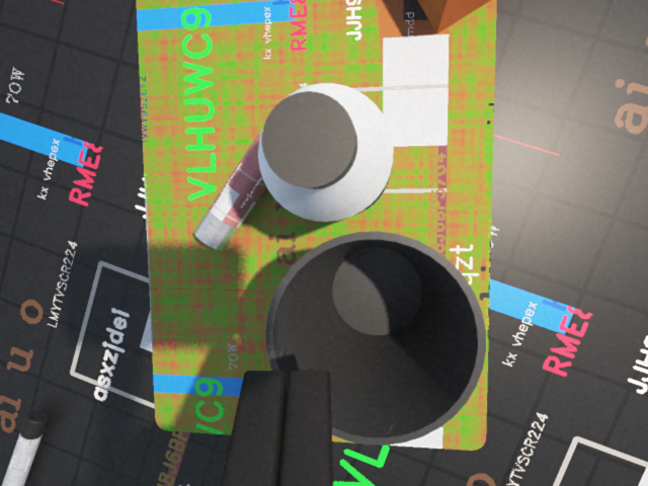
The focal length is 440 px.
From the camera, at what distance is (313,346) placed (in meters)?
0.213

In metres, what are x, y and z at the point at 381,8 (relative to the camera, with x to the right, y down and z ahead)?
(0.033, -0.134, 0.251)

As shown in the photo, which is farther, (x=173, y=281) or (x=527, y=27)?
(x=173, y=281)

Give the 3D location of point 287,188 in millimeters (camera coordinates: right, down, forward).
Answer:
(-14, -20, 165)

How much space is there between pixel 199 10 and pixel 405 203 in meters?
0.169

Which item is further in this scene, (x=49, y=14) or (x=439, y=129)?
(x=49, y=14)

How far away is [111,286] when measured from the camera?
29.0 centimetres

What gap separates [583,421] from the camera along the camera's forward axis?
25.7 centimetres

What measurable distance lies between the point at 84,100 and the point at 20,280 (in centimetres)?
12.9

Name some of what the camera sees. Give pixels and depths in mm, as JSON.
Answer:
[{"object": "battery", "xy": [233, 201], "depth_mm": 252}, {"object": "bottle", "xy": [325, 151], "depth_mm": 138}, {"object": "cup", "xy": [380, 334], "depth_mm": 264}]

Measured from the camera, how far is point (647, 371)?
25.0 cm

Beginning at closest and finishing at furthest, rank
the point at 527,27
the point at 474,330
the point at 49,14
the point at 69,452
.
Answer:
the point at 474,330 → the point at 527,27 → the point at 49,14 → the point at 69,452

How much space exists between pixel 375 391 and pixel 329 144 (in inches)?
4.81

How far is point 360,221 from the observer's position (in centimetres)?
26.3

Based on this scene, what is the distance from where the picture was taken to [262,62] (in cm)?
26.3

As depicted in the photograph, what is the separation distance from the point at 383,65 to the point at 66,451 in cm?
33.0

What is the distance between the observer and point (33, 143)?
0.288 metres

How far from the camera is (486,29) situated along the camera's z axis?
245 millimetres
